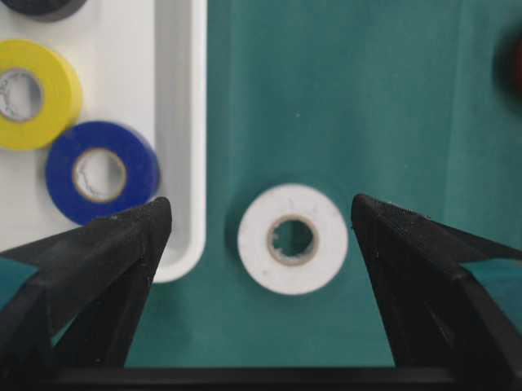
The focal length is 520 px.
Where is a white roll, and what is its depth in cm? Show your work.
Position in the image: (298, 274)
Opposite edges: (254, 201), (331, 279)
Apparent size = √((331 − 254)² + (279 − 201)²) = 110 px
Real size ≈ 7.7 cm
Distance = focal length × real size / apparent size = 520 × 7.7 / 110 = 36.4 cm
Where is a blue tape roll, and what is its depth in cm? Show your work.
Position in the image: (86, 138)
Opposite edges: (47, 185), (151, 150)
Apparent size = √((151 − 47)² + (185 − 150)²) = 110 px
Real size ≈ 7.5 cm
Distance = focal length × real size / apparent size = 520 × 7.5 / 110 = 35.5 cm
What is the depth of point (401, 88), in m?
0.36
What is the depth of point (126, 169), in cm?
35.4
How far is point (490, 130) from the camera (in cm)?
36.4
